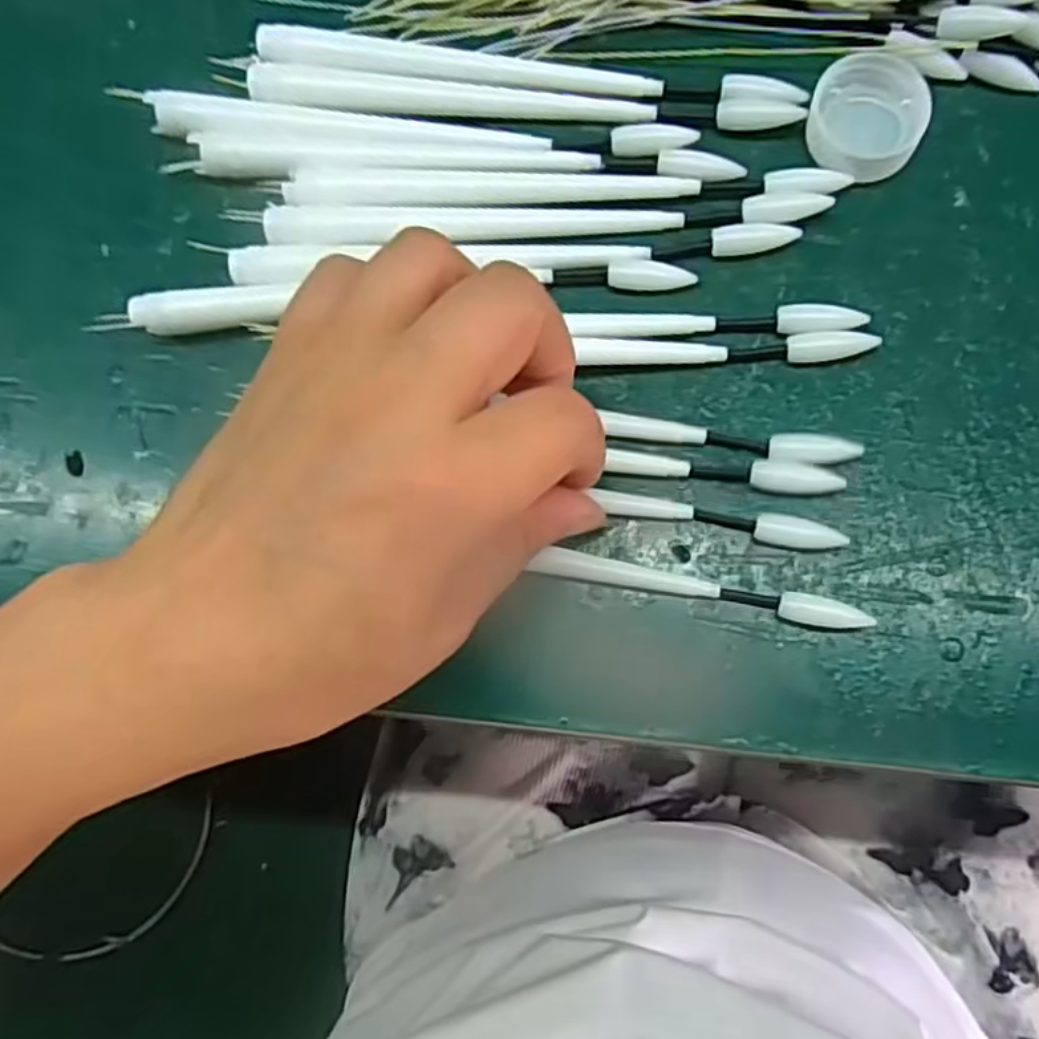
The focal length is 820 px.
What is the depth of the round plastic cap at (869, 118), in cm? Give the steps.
Edges: (869, 51), (869, 185)
True size: about 3.8 cm
Size in the image = 185 - 51 = 134 px
Depth = focal length * true size / size in the image = 820 * 3.8 / 134 = 23.3 cm
